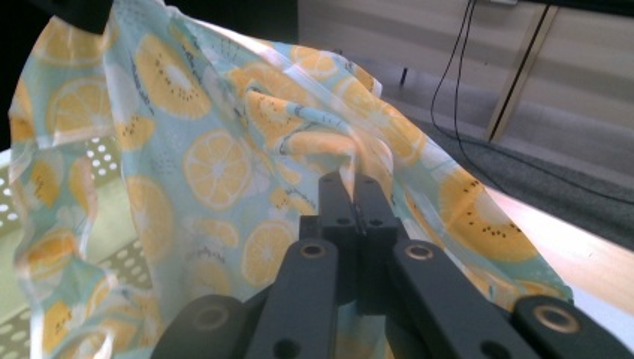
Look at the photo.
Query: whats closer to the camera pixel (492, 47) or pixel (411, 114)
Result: Pixel (492, 47)
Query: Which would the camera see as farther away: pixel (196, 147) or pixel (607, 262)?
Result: Pixel (607, 262)
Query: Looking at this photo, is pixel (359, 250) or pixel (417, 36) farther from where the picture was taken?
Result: Pixel (417, 36)
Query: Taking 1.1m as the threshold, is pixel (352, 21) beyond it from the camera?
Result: Yep
